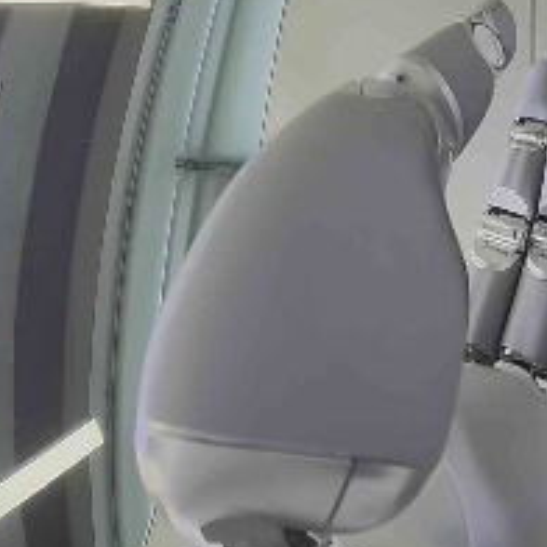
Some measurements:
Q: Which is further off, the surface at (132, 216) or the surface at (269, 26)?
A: the surface at (132, 216)
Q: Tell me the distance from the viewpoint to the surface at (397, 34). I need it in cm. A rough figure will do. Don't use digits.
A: one hundred three centimetres
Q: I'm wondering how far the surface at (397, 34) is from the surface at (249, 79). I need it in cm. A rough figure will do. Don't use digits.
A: eighty-two centimetres
